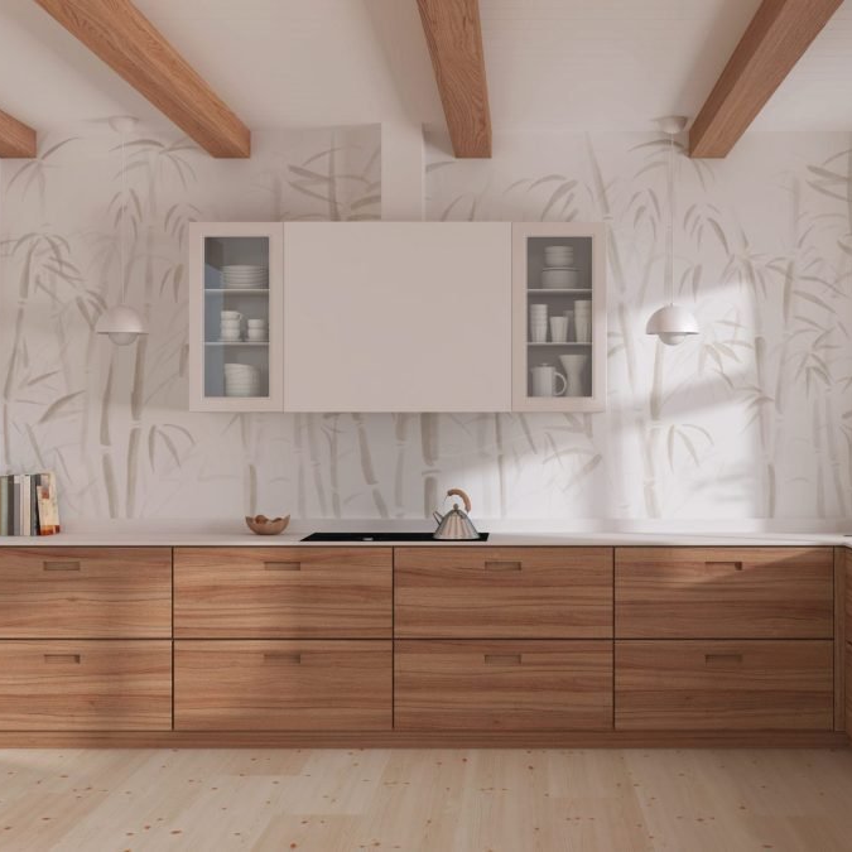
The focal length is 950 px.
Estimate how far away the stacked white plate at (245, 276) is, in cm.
397.5
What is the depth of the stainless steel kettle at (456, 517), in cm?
393.6
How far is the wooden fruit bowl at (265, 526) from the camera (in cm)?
405.5
